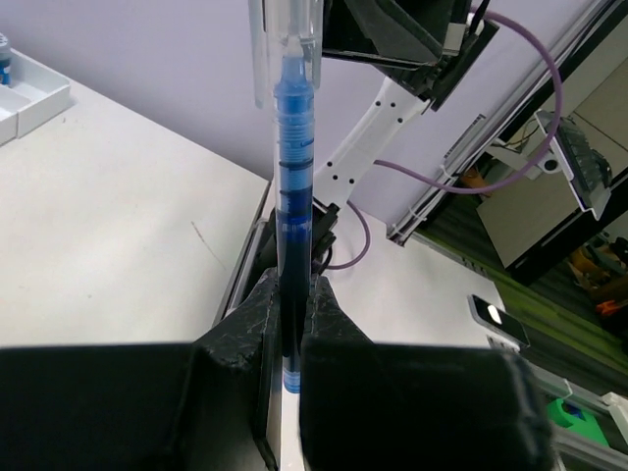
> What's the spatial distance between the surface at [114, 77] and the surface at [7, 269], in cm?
Estimated: 46.4 centimetres.
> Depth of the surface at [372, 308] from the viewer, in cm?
I'd say 64.8 centimetres.
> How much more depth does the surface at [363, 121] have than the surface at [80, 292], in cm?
The surface at [363, 121] is farther by 7.5 centimetres.
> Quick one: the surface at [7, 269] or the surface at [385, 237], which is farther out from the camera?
The surface at [385, 237] sits farther back.
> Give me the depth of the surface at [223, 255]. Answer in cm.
The depth is 56.2 centimetres.
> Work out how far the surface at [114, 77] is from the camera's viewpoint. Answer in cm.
71.1 centimetres from the camera.
